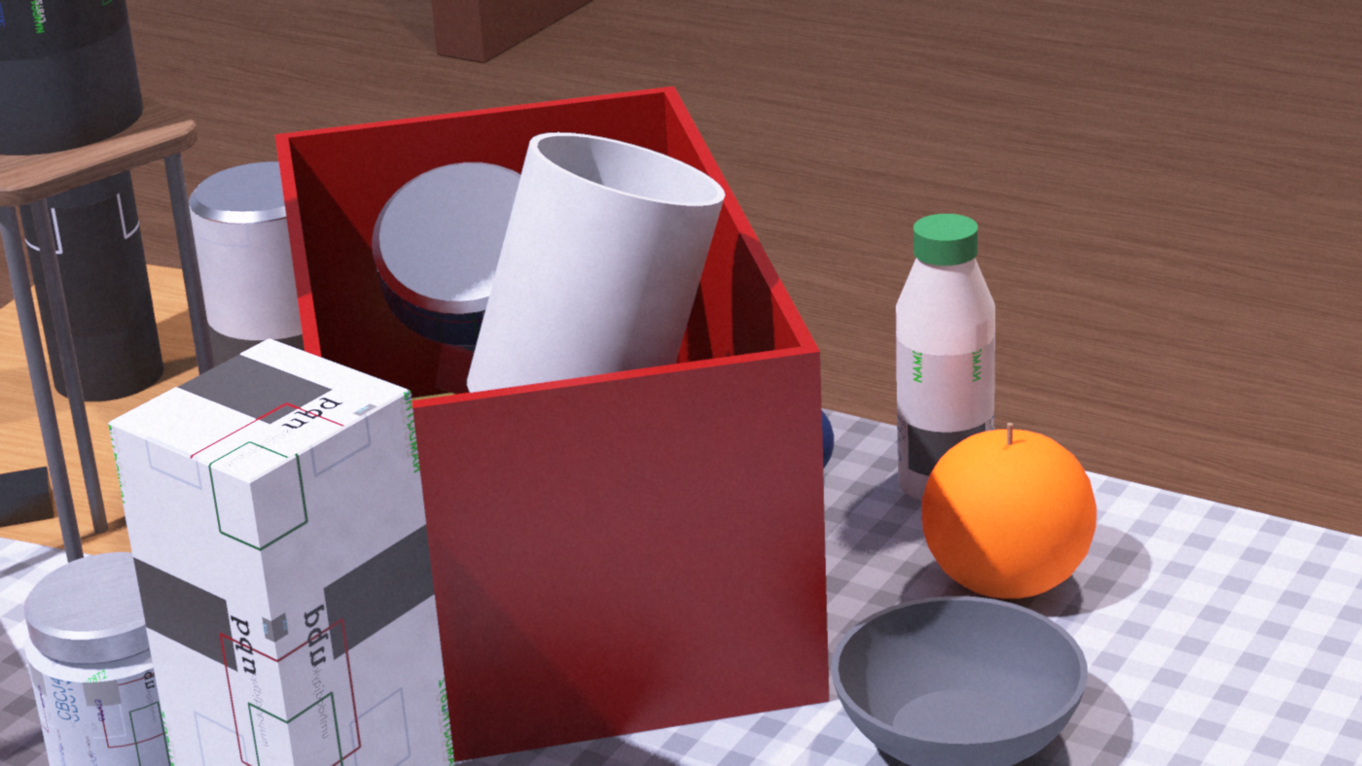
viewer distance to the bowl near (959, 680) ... 104.5cm
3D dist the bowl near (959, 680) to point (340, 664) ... 29.8cm
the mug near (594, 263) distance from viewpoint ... 97.8cm
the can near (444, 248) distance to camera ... 110.8cm
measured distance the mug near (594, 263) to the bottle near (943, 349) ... 23.1cm
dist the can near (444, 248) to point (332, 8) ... 280.2cm
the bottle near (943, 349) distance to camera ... 114.5cm
